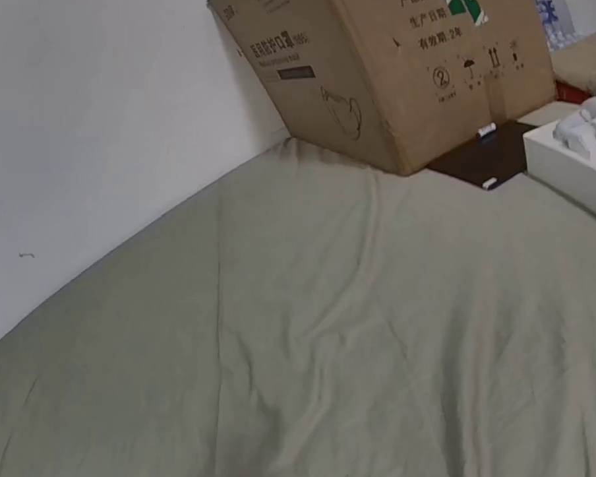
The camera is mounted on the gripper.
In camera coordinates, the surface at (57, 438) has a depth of 44.5 cm.
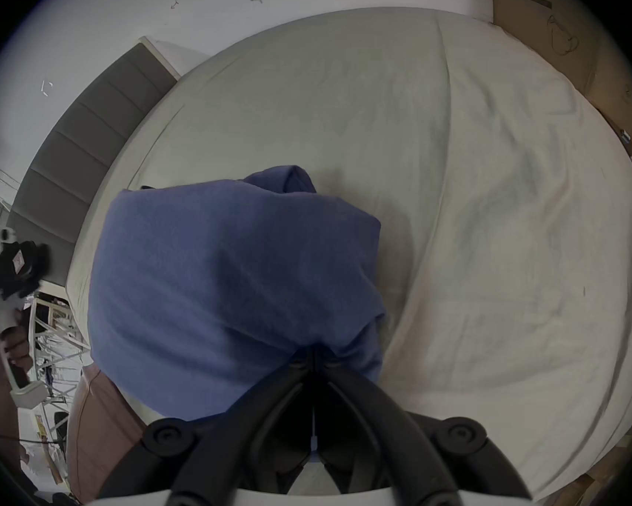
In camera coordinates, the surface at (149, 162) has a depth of 26.8 cm.
